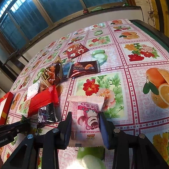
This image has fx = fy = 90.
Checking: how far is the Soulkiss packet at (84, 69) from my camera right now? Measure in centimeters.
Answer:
approximately 19.4 cm
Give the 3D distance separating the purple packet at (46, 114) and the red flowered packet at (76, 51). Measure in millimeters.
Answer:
approximately 215 mm
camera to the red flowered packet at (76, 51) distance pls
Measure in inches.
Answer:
approximately 10.3 in
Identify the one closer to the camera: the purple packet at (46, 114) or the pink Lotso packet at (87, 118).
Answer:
the pink Lotso packet
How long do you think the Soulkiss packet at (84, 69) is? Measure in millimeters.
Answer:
approximately 75 mm
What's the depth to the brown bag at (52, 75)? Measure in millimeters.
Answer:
approximately 197 mm
